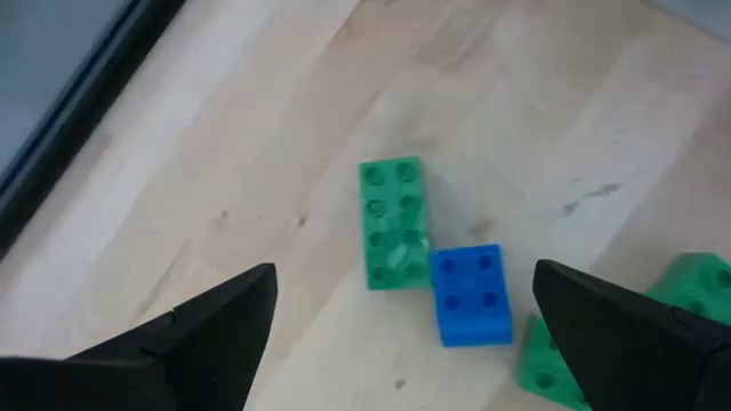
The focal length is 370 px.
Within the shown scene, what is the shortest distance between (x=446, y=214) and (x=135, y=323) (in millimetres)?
202

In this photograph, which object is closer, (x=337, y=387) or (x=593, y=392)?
(x=593, y=392)

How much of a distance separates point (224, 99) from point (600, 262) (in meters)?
0.233

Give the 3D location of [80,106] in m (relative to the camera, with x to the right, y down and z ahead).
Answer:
(-0.195, -0.069, 0.247)

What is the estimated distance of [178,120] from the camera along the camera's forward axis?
0.243 m

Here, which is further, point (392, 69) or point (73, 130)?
point (73, 130)

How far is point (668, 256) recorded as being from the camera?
0.168 m

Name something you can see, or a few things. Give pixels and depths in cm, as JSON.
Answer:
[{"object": "blue brick", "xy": [470, 293], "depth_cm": 16.2}]

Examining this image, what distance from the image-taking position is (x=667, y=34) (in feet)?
0.595

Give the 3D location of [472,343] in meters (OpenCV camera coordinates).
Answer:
(0.046, 0.059, 0.164)

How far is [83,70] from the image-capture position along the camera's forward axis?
0.251 meters

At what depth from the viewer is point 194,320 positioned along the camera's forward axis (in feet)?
0.229

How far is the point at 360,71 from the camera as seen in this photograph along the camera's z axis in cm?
21.8

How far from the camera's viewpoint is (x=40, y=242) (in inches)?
10.06

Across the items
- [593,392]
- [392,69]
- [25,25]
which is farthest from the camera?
[25,25]

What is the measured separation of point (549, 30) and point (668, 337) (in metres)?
0.182

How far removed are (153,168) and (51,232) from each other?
9.1 centimetres

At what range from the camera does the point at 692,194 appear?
169 millimetres
